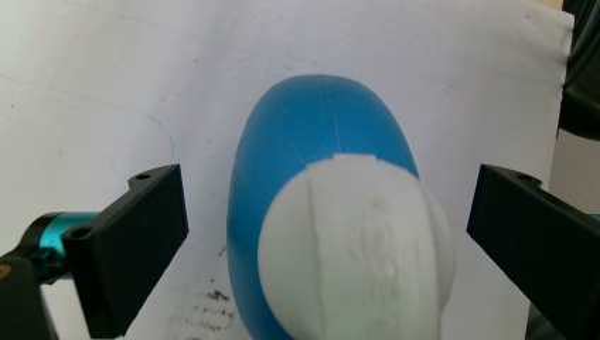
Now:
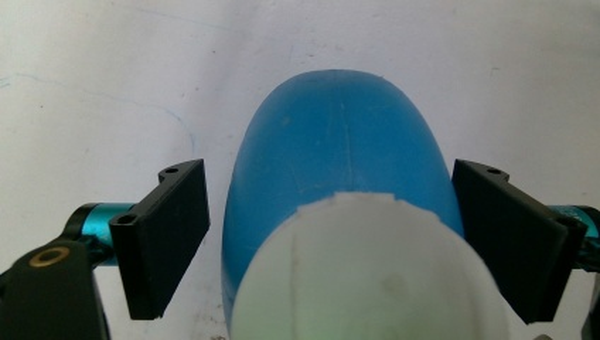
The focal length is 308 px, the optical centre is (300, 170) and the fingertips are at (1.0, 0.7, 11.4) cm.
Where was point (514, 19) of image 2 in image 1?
[465, 46]
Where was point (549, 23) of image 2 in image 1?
[493, 51]
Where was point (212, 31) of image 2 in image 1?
[195, 41]
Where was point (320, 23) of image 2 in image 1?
[297, 39]
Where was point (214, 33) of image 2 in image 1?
[196, 42]
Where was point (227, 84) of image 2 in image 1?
[208, 91]
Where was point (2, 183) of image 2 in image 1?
out of view
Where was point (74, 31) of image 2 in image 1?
[52, 33]
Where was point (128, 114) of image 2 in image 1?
[106, 116]
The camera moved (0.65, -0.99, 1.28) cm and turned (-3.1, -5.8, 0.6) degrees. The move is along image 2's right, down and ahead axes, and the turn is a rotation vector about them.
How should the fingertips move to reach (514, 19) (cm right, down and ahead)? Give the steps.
Same point in image 1: (465, 46)
Lens distortion: small
Corrected for the turn = (465, 46) rotated by (3.1, 5.8, -0.6) degrees = (511, 15)
Parallax in y = 15 - 19 = -4 px, too small to triangulate
Depth by eye ≈ 23.1 cm
Right of the camera ≈ 16.2 cm
Down from the camera ≈ -11.5 cm
Offset = (right, down, depth) - fingertips = (16.2, -11.5, 23.1) - (1.0, 0.7, 11.4) = (15.2, -12.2, 11.7) cm
Would closing now pinch that exact spot? no
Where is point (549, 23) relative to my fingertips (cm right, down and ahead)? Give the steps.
Same point in image 1: (493, 51)
Lens distortion: small
Corrected for the turn = (493, 51) rotated by (3.1, 5.8, -0.6) degrees = (544, 19)
Parallax in x = 544 - 549 = -5 px, too small to triangulate
Depth by eye ≈ 23.0 cm
Right of the camera ≈ 18.8 cm
Down from the camera ≈ -11.1 cm
Offset = (right, down, depth) - fingertips = (18.8, -11.1, 23.0) - (1.0, 0.7, 11.4) = (17.8, -11.8, 11.6) cm
Would closing now pinch that exact spot? no
